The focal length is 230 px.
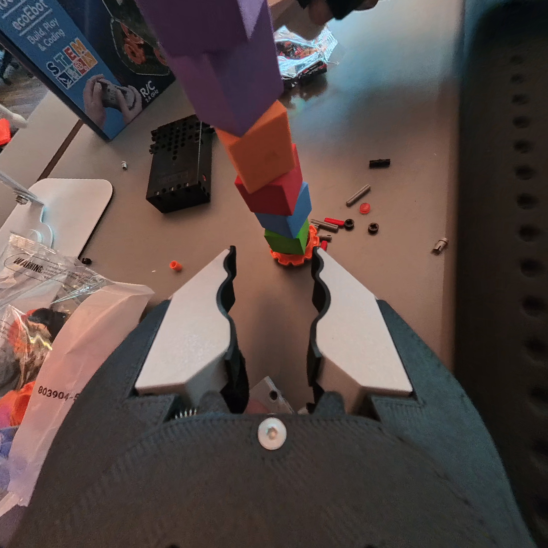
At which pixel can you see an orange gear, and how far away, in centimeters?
(284, 258), 17.8 centimeters

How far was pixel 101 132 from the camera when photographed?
310 millimetres

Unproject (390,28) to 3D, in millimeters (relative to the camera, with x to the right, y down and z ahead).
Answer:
(130, -273, 256)

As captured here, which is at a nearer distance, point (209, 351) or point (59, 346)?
point (209, 351)

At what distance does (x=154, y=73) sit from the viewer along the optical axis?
1.029ft

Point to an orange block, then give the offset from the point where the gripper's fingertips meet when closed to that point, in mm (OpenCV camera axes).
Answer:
[261, 151], offset (-5, -33, -62)

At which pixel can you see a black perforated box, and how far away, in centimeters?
(181,175), 22.2 centimeters

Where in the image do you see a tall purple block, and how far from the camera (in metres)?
(219, 59), 0.063 metres

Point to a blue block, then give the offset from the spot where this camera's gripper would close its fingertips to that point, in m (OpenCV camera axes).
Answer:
(289,219), offset (0.008, -0.015, -0.022)

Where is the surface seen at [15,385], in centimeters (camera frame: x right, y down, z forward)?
(-21.2, 9.1, 18.8)

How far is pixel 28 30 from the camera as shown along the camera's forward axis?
221 millimetres

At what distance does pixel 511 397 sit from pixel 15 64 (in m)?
5.067

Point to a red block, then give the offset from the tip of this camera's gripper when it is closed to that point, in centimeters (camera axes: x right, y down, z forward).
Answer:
(273,192), offset (-0.1, -2.4, -4.0)

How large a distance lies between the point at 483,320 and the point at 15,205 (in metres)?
0.540

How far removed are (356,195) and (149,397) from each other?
0.616 ft

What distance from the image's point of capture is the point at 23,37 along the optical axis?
0.728 feet

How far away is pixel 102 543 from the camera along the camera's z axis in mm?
36

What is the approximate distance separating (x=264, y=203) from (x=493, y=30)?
262 mm

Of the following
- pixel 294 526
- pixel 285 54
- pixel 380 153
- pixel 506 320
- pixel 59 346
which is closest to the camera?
pixel 294 526

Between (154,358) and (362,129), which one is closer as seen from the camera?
(154,358)

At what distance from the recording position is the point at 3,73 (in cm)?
274.3

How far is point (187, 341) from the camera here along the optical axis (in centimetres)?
7.4

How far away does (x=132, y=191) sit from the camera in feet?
0.892
